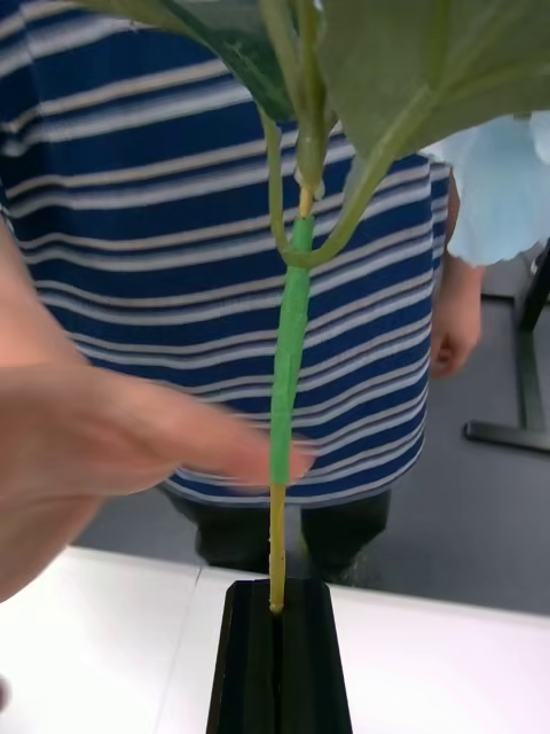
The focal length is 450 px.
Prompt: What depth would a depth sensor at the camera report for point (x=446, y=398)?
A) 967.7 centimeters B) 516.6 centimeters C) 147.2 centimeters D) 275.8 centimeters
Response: C

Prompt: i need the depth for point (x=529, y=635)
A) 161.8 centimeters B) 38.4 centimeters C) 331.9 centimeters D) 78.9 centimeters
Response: B

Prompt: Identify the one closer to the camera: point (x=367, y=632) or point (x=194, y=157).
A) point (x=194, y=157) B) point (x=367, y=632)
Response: A

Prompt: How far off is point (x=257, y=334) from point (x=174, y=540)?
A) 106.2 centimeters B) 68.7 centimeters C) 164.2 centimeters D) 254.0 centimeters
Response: A

